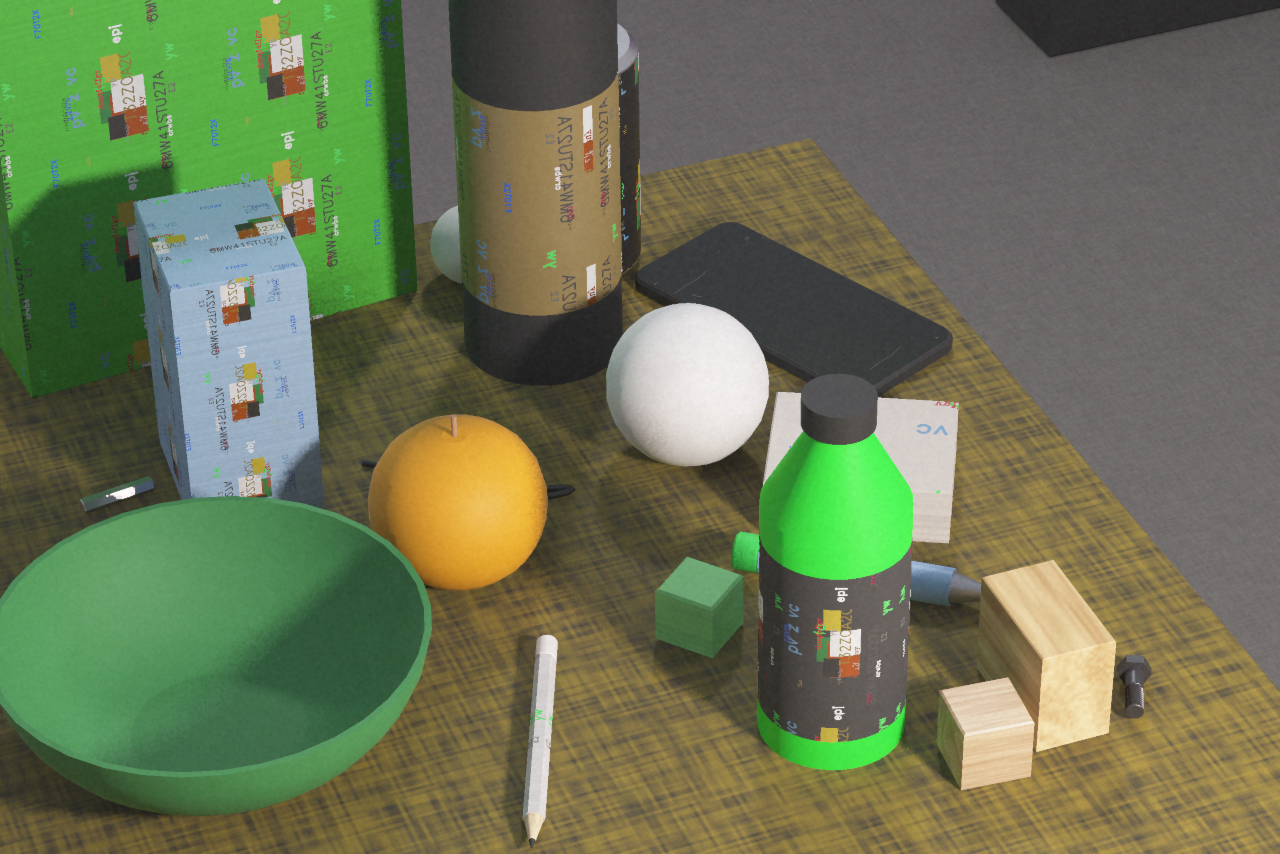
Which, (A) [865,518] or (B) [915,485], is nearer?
(A) [865,518]

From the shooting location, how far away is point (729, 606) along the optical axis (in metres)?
1.535

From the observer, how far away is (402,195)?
173.4 centimetres

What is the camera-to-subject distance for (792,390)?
1697mm

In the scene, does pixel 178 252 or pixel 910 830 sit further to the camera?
pixel 178 252

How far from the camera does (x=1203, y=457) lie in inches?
109.12

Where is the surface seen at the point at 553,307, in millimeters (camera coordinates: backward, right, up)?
(-1677, -40, 56)

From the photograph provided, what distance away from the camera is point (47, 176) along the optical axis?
163.7 cm

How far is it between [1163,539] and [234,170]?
3.867 feet

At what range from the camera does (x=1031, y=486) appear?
1.634 meters

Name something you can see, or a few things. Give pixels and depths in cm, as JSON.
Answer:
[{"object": "bolt", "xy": [1134, 683], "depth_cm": 150.4}, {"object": "block", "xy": [699, 607], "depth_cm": 152.2}]

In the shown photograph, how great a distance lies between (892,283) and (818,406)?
0.380 metres

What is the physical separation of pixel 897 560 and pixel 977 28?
6.389 ft

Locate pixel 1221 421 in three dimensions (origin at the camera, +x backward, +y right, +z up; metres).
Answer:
(-2.810, 0.453, 0.004)

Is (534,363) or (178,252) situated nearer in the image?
(178,252)

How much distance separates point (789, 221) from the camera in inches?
71.56

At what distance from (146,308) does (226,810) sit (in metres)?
0.292

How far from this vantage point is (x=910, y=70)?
10.686 ft
